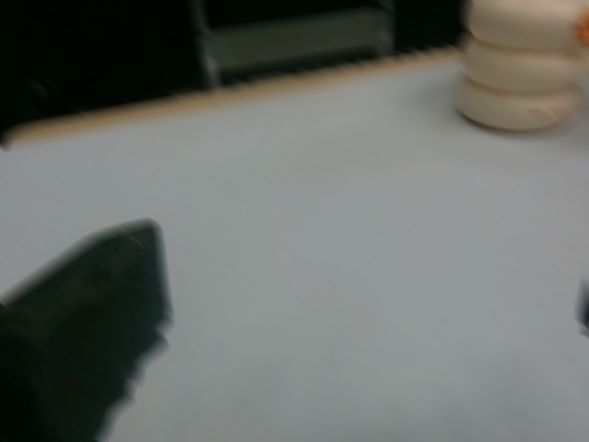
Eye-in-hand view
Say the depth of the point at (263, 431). around 16 cm
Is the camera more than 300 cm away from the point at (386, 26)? no
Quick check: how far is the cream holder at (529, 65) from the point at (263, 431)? around 30 cm
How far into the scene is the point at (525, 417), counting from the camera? around 15 cm
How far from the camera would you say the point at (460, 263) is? around 22 cm
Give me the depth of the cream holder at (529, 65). around 30 cm
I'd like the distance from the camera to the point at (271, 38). around 172 cm
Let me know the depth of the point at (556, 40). around 28 cm
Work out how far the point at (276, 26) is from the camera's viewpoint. around 170 cm
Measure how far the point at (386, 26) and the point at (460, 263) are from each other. around 179 cm
